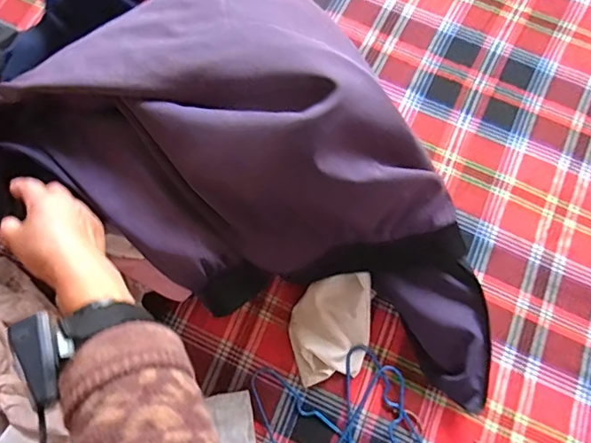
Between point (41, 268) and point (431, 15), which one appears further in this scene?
point (431, 15)

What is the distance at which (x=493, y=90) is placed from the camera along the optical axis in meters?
0.728

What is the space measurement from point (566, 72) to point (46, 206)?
28.27 inches

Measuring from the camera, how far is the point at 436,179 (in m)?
0.528

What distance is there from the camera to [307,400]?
598 millimetres

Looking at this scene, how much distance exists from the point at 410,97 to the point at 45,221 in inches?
20.26

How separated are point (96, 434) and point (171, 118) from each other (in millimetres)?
275

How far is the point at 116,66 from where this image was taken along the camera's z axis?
469 millimetres

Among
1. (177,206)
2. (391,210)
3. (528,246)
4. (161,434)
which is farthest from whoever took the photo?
(528,246)

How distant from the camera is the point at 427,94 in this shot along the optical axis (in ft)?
2.369

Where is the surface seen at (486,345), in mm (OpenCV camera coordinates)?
(214, 139, 567)

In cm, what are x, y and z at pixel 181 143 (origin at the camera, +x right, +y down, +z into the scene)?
(-10.7, -7.3, 45.8)

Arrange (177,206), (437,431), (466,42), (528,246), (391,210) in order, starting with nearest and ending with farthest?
(177,206), (391,210), (437,431), (528,246), (466,42)

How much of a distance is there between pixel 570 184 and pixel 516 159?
0.258 ft

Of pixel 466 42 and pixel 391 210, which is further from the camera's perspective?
pixel 466 42

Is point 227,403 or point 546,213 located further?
point 546,213

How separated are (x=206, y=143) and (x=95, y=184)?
13.5 cm

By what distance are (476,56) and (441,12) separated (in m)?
0.087

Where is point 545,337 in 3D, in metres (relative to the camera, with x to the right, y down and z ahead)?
(0.310, 0.144, 0.630)

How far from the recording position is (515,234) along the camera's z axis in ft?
2.191

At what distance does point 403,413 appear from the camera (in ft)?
1.935

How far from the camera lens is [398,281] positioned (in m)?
0.600

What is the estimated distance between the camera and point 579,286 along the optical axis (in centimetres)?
65.2
